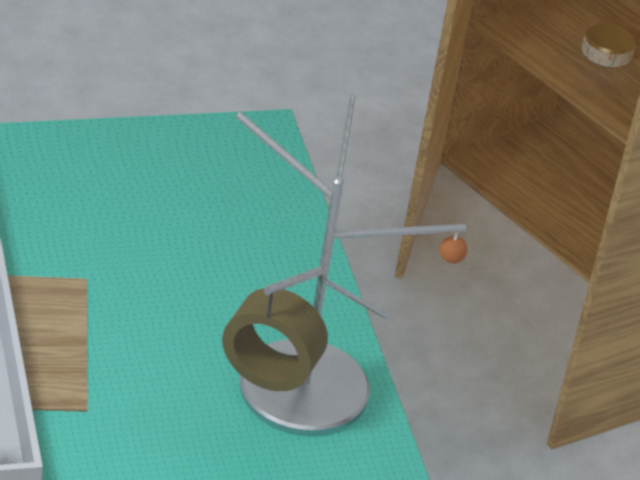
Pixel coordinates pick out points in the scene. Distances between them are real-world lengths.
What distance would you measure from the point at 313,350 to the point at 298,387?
0.13m

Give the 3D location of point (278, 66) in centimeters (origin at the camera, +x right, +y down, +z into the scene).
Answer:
(-7.6, -31.6, 409.0)

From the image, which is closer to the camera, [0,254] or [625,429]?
[0,254]

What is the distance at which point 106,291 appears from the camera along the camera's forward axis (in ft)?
8.51

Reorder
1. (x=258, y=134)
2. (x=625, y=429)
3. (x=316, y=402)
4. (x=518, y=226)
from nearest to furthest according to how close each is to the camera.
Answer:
(x=258, y=134) → (x=316, y=402) → (x=625, y=429) → (x=518, y=226)

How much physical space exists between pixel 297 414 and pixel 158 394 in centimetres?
15.6

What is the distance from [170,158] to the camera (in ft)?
9.18

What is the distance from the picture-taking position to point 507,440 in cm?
342.1

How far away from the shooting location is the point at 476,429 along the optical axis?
11.257 feet

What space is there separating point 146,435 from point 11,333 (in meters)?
0.18

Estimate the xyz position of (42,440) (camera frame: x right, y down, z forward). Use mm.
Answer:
(-296, 214, 2400)

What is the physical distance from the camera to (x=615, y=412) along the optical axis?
343.8 centimetres

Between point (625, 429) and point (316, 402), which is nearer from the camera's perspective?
point (316, 402)

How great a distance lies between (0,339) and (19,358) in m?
0.13

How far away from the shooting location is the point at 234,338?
2.39 meters

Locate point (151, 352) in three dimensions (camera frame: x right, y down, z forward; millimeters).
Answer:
(-189, 126, 2525)

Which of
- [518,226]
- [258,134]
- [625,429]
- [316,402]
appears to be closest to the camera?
[258,134]

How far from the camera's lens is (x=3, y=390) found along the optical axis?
244.6 cm

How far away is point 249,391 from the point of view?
247.6cm

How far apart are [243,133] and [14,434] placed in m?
0.61

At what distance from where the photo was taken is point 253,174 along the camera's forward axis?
2793mm

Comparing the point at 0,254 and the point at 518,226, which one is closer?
the point at 0,254

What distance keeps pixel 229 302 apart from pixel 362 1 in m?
1.77
